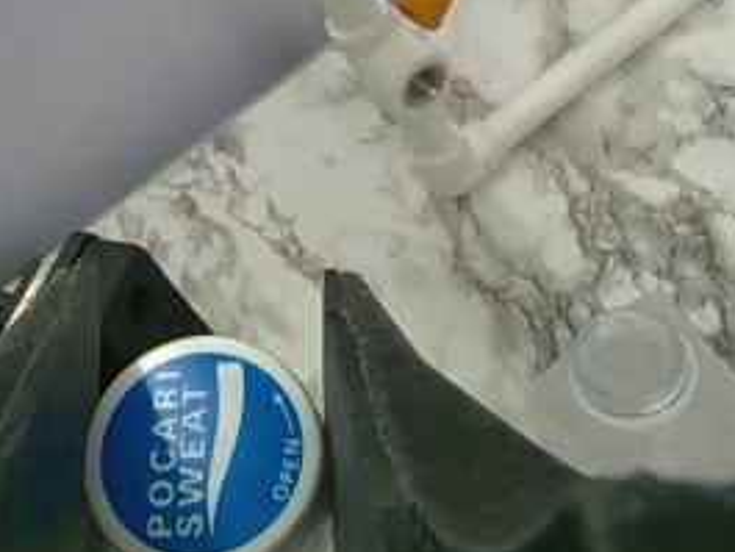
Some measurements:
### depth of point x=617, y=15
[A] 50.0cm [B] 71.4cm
B

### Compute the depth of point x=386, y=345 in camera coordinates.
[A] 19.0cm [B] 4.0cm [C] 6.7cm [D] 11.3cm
D

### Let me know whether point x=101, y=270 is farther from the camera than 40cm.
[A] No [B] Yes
A

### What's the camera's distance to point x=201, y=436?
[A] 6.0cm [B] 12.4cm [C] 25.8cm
B

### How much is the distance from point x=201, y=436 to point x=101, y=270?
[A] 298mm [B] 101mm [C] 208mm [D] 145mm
B

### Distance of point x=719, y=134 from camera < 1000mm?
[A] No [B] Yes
B

